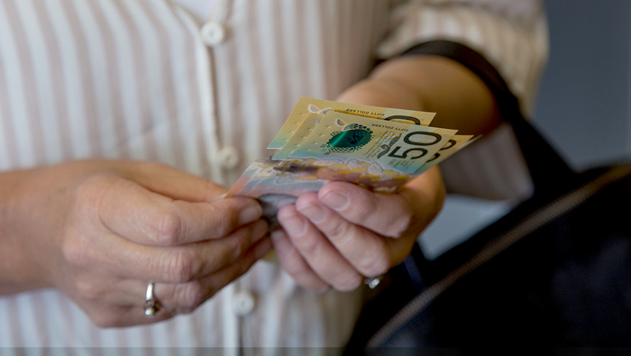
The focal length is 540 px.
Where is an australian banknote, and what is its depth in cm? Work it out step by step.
Pixel: (344, 151)
Edges: (231, 187), (470, 137)
Span in pixels = sqrt((470 - 231)^2 + (187 - 137)^2) = 244 px
Real span: about 14.7 cm
Distance = focal length * real span / span in pixels = 540 * 14.7 / 244 = 32.5 cm
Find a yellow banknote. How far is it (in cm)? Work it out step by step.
Pixel: (347, 109)
Edges: (284, 123), (434, 113)
Span in pixels = sqrt((434 - 284)^2 + (123 - 113)^2) = 150 px
Real span: about 8.2 cm
Distance = focal length * real span / span in pixels = 540 * 8.2 / 150 = 29.5 cm
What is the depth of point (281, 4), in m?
0.435
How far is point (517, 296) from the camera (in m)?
0.421
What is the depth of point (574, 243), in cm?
42.4
